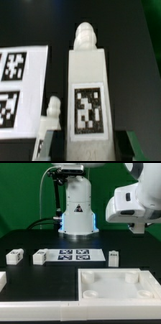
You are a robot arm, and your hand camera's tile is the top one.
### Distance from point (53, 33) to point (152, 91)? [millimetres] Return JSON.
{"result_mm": 243}

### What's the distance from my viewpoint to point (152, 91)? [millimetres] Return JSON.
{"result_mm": 239}

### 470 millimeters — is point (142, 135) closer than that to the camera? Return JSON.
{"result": true}

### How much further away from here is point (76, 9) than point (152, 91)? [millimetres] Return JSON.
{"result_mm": 88}

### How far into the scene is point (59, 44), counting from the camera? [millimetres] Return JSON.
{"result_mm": 285}

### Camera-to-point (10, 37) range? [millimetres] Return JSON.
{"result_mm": 295}

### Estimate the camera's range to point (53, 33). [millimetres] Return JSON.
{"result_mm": 298}

